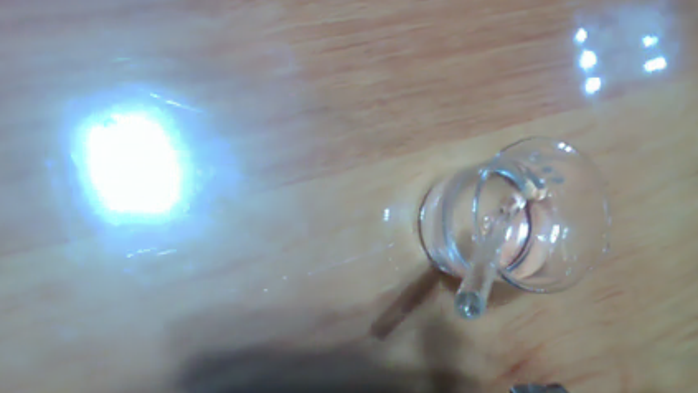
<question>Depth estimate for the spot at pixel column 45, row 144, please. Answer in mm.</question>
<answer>Around 380 mm.</answer>
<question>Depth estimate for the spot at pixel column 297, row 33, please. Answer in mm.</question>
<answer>Around 410 mm.</answer>
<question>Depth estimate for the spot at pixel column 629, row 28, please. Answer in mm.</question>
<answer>Around 453 mm.</answer>
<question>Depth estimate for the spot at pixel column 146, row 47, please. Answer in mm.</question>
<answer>Around 393 mm.</answer>
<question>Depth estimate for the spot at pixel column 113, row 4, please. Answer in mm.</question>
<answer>Around 392 mm.</answer>
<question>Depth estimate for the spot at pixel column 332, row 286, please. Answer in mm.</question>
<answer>Around 405 mm.</answer>
